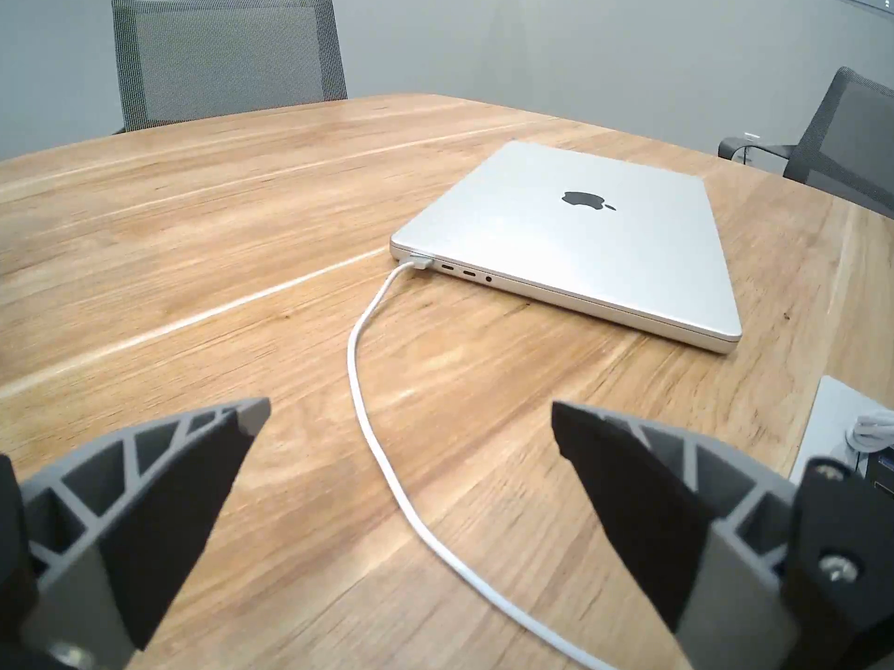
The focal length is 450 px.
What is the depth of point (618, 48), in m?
2.178
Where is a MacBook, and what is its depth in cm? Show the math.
Location: (579, 230)
Edge pixels: (448, 191), (728, 270)
Size in pixels = sqrt((728 - 448)**2 + (270 - 191)**2) = 291 px
Actual size ~ 21.8 cm
Distance = focal length * actual size / size in pixels = 450 * 21.8 / 291 = 33.7 cm
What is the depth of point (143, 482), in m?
0.066
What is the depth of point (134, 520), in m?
0.061
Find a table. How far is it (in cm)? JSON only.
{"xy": [141, 280], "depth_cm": 28.3}
